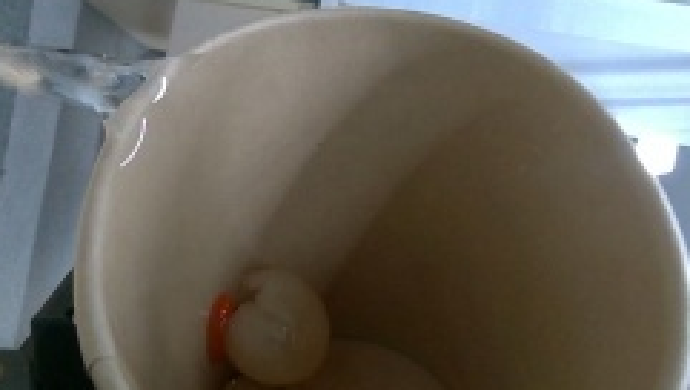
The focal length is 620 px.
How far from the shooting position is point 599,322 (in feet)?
0.29

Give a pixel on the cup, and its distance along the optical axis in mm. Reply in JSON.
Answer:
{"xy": [522, 225], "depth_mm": 108}

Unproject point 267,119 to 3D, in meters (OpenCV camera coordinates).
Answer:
(-0.013, -0.013, 0.106)

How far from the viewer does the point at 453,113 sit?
0.11 metres

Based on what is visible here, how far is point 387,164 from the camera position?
0.417 ft

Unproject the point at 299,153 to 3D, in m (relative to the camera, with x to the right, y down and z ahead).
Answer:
(-0.009, -0.008, 0.120)

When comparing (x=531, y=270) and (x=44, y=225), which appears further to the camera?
(x=44, y=225)

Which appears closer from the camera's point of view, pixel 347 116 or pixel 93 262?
pixel 93 262

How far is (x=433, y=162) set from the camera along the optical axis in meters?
0.12

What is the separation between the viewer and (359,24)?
0.321 ft

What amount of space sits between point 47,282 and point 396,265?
1.78 meters

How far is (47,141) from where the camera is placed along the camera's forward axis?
1570 millimetres

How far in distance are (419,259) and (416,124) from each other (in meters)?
0.04

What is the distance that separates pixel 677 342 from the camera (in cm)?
7.3

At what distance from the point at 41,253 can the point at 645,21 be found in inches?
63.01

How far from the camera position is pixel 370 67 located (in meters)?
0.11

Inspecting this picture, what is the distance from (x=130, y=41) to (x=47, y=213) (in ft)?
2.05
